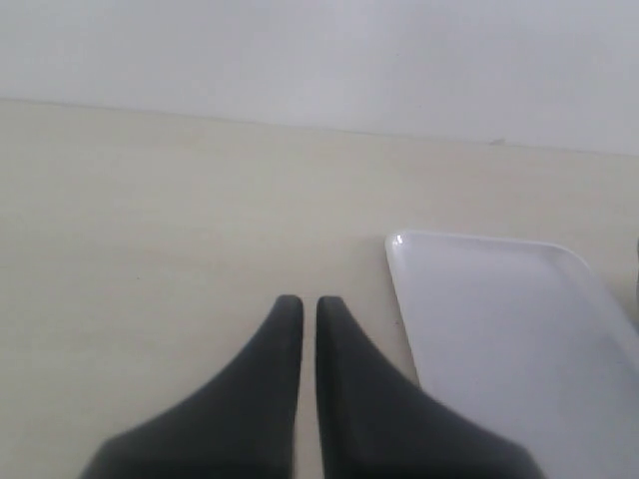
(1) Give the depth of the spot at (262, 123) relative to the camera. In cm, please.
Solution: 70.3 centimetres
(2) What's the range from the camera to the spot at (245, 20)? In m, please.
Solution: 0.620 metres
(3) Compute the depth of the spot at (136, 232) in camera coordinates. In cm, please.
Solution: 45.3 centimetres
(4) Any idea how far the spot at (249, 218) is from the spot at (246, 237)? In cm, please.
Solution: 3.4 centimetres
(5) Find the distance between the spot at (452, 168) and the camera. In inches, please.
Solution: 25.9 inches
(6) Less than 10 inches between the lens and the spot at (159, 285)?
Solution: no
